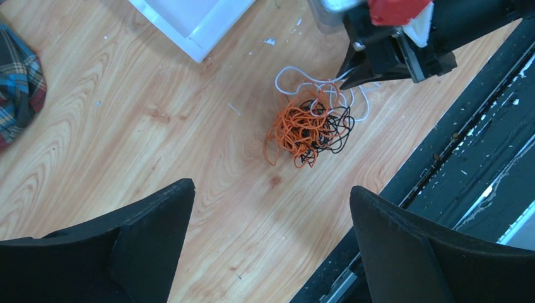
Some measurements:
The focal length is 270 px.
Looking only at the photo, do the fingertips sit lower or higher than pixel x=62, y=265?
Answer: higher
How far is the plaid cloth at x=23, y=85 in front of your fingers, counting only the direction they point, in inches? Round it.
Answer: 7in
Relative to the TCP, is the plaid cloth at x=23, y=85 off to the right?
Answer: nope
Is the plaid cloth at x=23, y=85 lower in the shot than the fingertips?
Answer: nope
